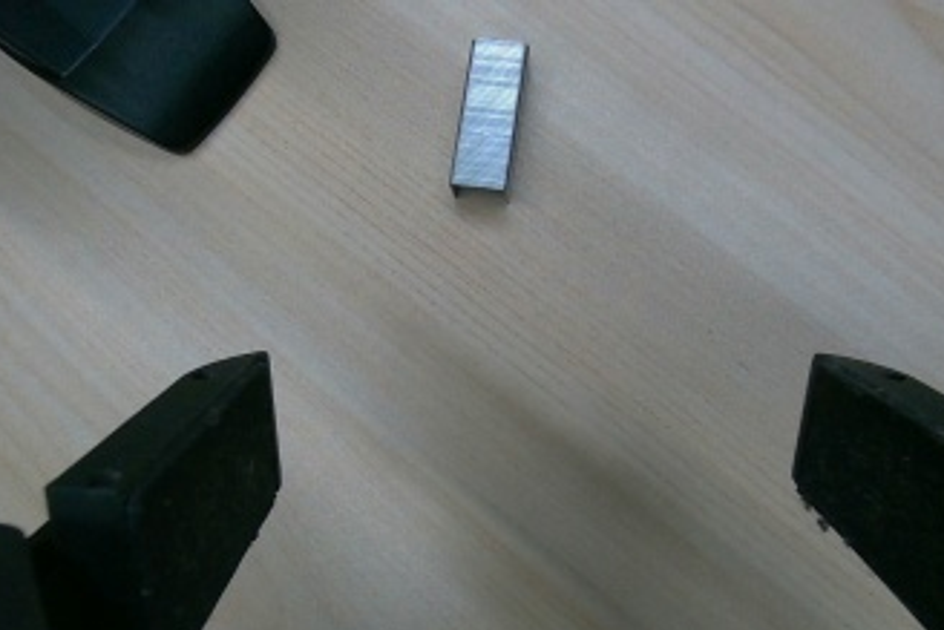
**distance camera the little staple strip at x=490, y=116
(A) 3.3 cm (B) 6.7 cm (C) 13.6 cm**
(C)

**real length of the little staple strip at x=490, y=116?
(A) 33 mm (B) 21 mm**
(A)

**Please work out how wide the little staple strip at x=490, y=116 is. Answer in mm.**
12 mm

